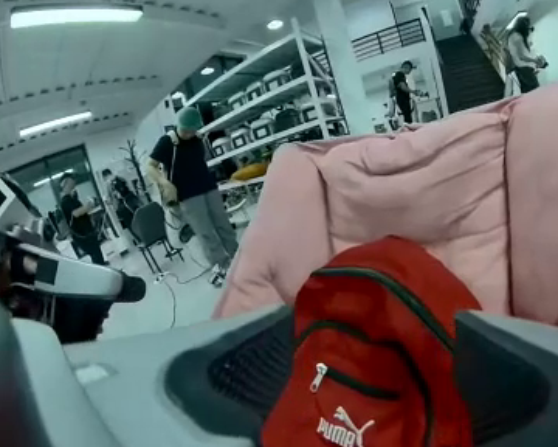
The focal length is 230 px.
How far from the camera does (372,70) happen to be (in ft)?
17.40

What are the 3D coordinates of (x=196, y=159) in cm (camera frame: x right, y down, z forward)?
(-69.5, -50.6, 197.0)

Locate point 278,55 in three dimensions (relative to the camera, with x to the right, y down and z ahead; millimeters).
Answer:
(-117, -1658, 2089)

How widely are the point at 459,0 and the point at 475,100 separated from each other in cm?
331.8

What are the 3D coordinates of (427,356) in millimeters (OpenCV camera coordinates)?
(133, 137, 186)

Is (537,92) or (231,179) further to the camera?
(231,179)

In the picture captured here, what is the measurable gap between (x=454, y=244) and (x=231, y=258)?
2.12 meters

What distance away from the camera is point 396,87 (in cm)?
348.4

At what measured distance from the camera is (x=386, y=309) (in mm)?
235

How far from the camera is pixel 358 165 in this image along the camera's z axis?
0.41 metres

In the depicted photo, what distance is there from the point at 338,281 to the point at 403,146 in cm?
25.4

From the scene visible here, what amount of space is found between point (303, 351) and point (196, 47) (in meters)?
4.25

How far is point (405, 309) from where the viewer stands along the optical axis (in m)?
0.21

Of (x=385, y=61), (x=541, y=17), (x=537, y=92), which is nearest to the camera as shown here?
(x=537, y=92)

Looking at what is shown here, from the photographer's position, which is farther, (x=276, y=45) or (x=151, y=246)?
(x=151, y=246)

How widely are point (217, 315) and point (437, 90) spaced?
433.8 cm

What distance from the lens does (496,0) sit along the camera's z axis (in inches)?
75.37

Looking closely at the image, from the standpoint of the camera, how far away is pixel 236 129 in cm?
315.4

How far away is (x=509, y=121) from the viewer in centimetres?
22.7

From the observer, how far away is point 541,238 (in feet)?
0.56

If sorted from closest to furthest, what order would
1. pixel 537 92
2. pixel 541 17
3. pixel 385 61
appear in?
pixel 537 92 < pixel 541 17 < pixel 385 61

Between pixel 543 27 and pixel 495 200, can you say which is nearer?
pixel 495 200

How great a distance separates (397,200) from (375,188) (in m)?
0.05
